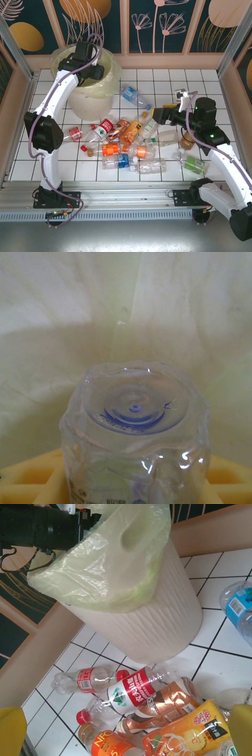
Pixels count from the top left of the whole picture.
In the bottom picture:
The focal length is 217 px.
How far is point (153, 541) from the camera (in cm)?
27.5
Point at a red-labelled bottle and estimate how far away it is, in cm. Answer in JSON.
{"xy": [136, 692], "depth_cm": 40.0}
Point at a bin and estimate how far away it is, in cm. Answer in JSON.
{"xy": [139, 613], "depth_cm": 36.8}
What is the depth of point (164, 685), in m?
0.404
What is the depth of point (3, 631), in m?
0.723
